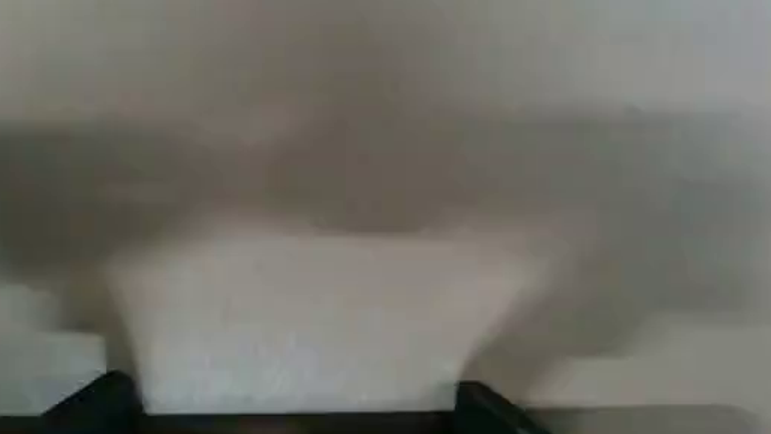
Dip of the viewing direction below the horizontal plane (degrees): 70
